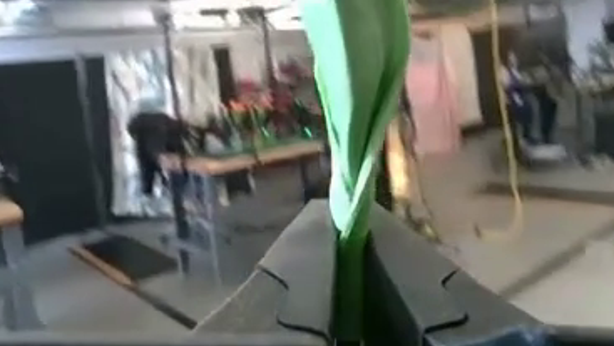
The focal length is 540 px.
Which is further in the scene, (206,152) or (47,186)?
(47,186)

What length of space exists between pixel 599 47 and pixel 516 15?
849 millimetres

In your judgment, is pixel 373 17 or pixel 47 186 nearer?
pixel 373 17

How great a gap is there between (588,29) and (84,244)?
5.09 m

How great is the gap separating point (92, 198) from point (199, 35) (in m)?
1.93

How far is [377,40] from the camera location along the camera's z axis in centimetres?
8.6

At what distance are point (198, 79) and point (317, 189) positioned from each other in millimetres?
2247

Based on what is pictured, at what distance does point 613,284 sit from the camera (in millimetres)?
3046

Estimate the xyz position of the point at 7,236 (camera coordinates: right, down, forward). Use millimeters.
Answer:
(-1506, 318, 2705)

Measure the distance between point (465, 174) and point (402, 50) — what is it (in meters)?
5.88

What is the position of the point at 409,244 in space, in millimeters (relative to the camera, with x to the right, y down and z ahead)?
(15, 11, 84)

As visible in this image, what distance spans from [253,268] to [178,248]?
673 millimetres

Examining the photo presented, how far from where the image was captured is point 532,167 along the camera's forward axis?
225.73 inches

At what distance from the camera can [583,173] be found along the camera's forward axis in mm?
5326

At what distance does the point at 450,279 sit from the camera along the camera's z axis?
0.238 feet

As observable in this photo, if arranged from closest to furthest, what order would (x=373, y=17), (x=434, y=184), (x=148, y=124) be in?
(x=373, y=17) < (x=148, y=124) < (x=434, y=184)

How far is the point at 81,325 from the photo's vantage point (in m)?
3.27

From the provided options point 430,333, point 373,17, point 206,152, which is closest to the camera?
point 430,333

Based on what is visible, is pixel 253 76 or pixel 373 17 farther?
pixel 253 76

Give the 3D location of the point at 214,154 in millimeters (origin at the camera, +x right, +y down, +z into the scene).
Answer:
(-627, -129, 3684)

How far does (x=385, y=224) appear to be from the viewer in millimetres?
91

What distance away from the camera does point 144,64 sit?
5357mm

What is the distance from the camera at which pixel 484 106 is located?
18.947 ft
